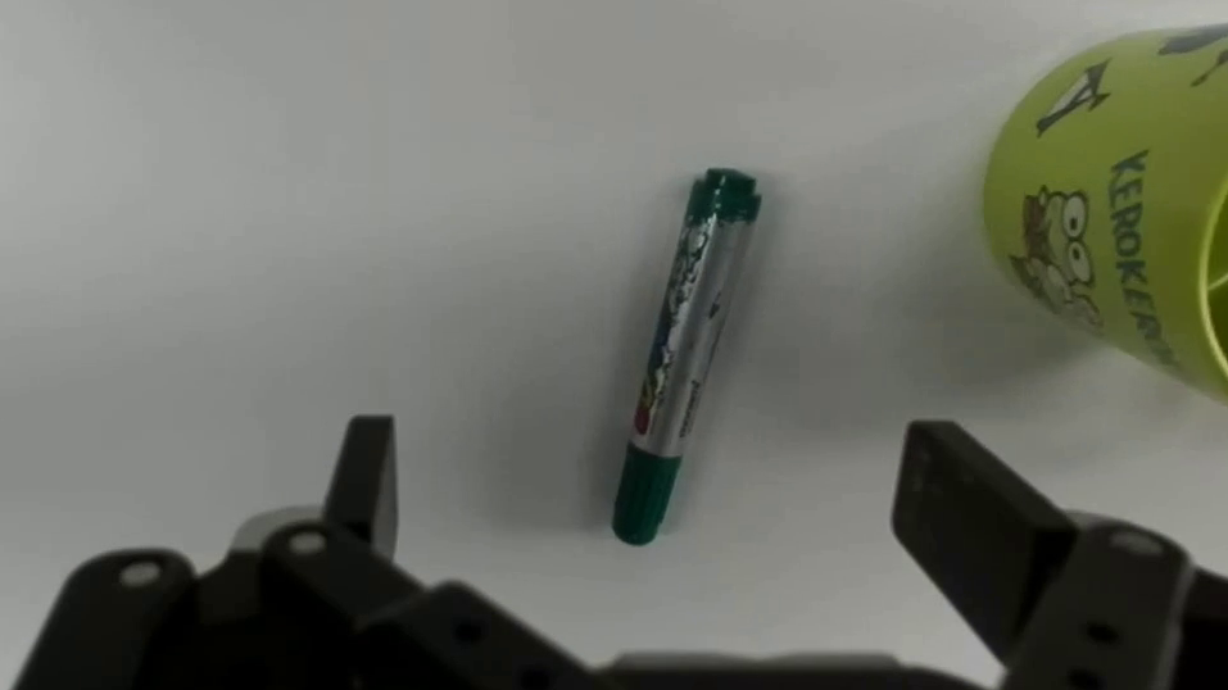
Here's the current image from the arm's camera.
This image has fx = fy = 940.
What's the z-distance of the marker at <693, 326> from the camera? Round it.
27 centimetres.

How long is the marker at <693, 326>, as best you can tell? Round it.
12 centimetres.

Set the gripper width for the marker at <693, 326>: how wide is it? Round it.
2 centimetres.

